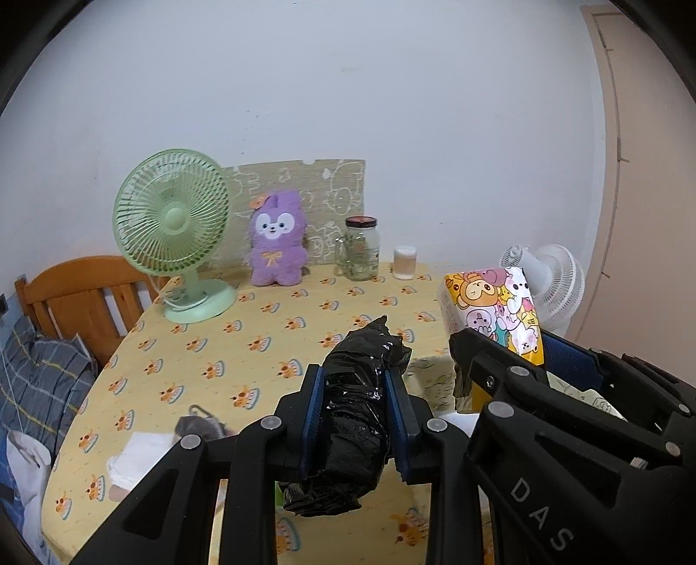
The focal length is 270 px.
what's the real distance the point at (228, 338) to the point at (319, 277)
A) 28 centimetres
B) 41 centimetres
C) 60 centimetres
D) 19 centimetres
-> A
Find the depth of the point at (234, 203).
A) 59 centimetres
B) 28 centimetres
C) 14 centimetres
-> A
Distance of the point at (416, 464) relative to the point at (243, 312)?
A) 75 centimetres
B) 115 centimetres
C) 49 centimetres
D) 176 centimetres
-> C
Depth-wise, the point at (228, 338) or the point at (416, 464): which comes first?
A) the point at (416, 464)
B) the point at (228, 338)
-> A
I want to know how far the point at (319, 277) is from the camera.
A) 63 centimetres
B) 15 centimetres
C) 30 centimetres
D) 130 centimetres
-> A
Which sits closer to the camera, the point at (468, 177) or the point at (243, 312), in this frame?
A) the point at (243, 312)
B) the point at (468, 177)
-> A
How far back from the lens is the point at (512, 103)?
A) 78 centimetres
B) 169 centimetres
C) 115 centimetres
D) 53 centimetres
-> D
